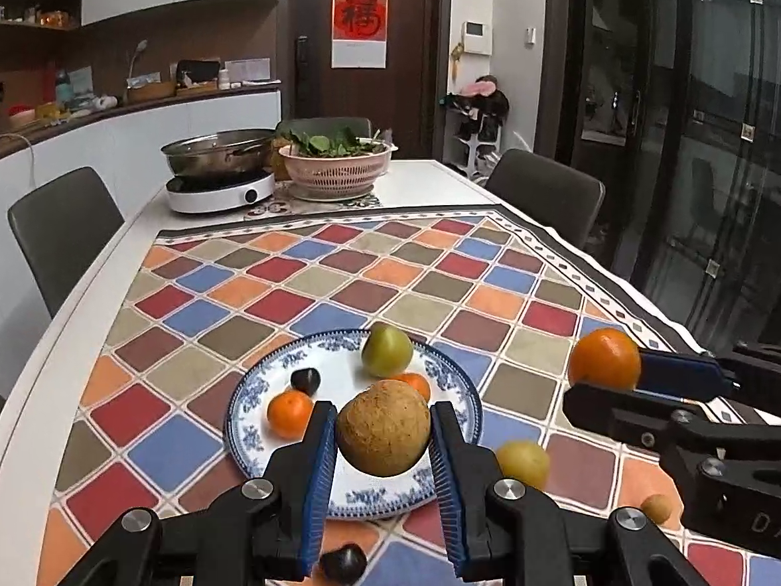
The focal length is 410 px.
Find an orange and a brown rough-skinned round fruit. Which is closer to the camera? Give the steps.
Orange: pixel (606, 357), depth ≈ 13.9 cm
Brown rough-skinned round fruit: pixel (385, 429), depth ≈ 10.5 cm
Depths: 10.5 < 13.9
Closer to the camera: brown rough-skinned round fruit
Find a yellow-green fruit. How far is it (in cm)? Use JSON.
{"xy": [521, 459], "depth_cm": 25.7}
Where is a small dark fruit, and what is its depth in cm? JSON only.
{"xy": [344, 564], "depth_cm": 21.3}
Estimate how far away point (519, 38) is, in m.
1.771
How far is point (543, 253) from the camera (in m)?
0.666
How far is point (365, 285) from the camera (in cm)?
54.6
